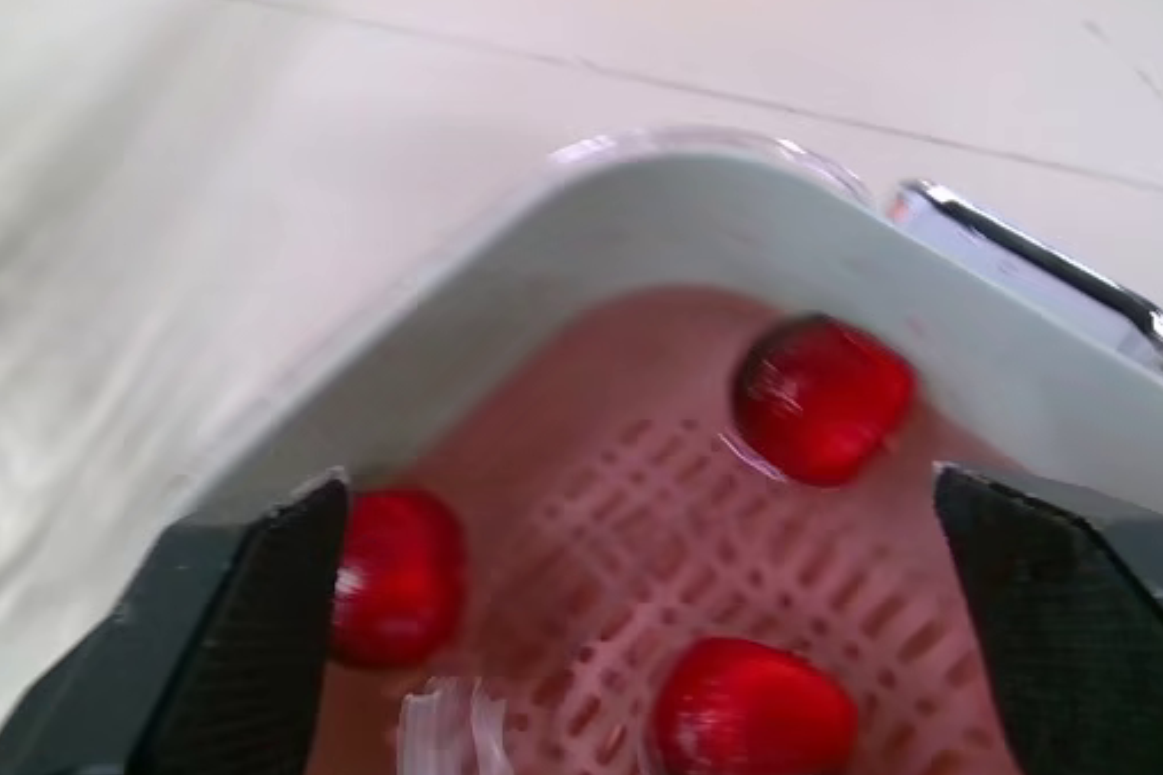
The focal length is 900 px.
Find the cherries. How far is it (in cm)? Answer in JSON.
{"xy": [753, 723], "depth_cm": 13.4}
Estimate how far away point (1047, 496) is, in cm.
8.3
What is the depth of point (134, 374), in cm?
23.4
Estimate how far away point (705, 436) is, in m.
0.17
